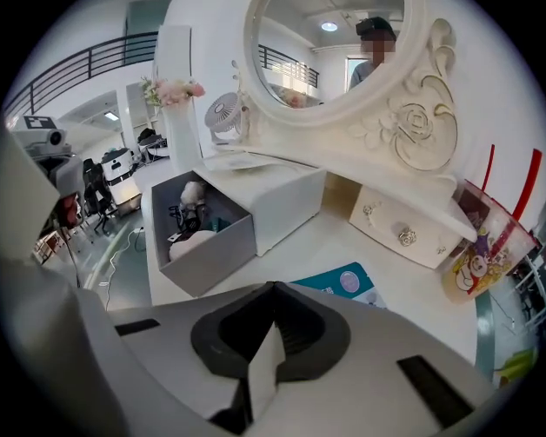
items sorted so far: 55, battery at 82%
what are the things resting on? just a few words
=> a white vanity table
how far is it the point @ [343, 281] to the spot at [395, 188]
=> Approx. 144 mm.
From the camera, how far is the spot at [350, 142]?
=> Approx. 233 mm.
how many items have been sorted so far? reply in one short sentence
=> 55 items have been sorted so far.
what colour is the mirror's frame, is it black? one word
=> white
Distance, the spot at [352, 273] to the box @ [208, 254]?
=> Approx. 156 mm.
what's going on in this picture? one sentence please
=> a gripper is hovering over a white vanity table that has an ornate mirror, an open gray drawer box with small items in it, a small fan, some flowers and a decorated gift bag.
